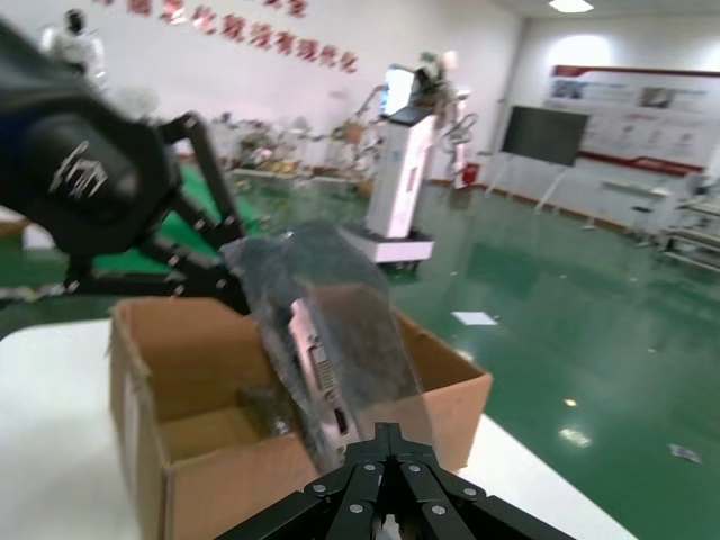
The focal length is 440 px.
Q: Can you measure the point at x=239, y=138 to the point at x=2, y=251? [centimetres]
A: 342.9
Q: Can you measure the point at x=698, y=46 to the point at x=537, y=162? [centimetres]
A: 247.5
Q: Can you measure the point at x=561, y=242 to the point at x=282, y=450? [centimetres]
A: 615.7
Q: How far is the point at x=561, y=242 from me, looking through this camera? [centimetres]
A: 582.0
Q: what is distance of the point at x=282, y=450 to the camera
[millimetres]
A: 312
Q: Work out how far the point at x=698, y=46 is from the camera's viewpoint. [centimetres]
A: 574.4
